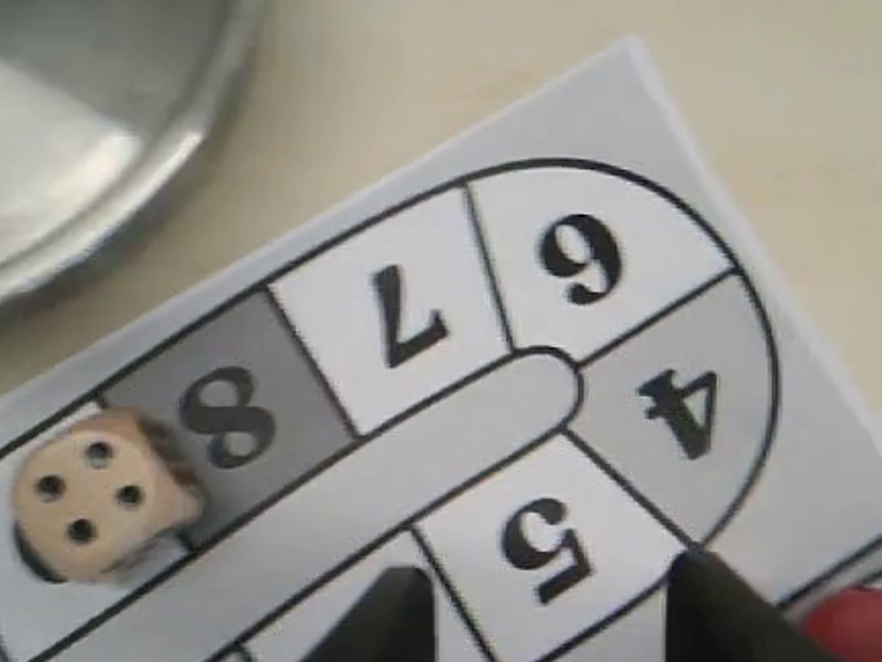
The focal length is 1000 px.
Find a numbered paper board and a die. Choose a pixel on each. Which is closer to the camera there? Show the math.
Numbered paper board: pixel (523, 376), depth ≈ 24.7 cm
Die: pixel (107, 489), depth ≈ 21.0 cm
Depths: 21.0 < 24.7
Closer to the camera: die
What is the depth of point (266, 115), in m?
0.252
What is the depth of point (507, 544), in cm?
24.1
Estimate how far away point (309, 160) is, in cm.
25.1
